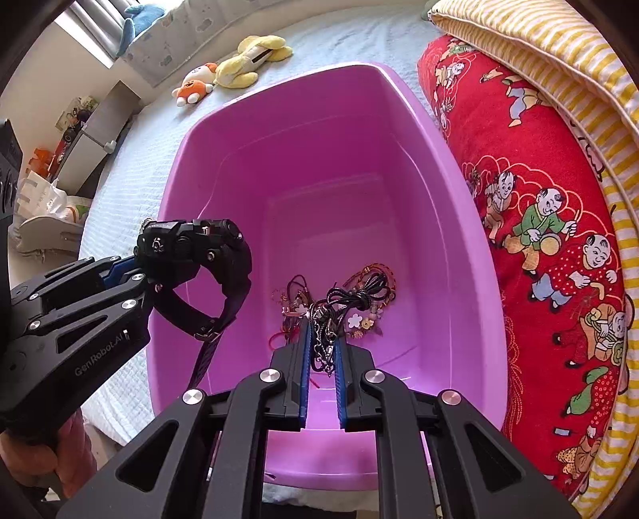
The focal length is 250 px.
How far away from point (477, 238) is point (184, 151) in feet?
0.963

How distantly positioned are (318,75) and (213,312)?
0.923ft

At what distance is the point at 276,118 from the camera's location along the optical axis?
0.252 metres

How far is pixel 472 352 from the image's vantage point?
0.116 metres

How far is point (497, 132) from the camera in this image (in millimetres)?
140

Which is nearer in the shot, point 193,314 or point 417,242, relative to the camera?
point 193,314

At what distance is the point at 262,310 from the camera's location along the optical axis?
0.338m

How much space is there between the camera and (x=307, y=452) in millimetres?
134

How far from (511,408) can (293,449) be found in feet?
0.526

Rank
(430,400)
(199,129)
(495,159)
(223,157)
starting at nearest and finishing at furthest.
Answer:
(430,400) < (495,159) < (199,129) < (223,157)

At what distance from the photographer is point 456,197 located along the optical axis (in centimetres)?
12.6

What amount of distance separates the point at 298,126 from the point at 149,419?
61.2 centimetres

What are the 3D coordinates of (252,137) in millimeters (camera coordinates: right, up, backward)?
(-88, 173, -272)

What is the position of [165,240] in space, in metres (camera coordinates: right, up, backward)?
(-0.078, 0.016, -0.104)

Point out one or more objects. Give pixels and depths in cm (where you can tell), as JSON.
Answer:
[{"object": "metal chain", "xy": [326, 343]}, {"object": "pink plastic tub", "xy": [471, 224], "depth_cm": 11.9}, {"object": "folded red quilt", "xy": [539, 200]}]

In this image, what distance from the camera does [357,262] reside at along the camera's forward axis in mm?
324

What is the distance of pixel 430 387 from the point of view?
0.199 meters

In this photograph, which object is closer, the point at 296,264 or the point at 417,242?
the point at 417,242
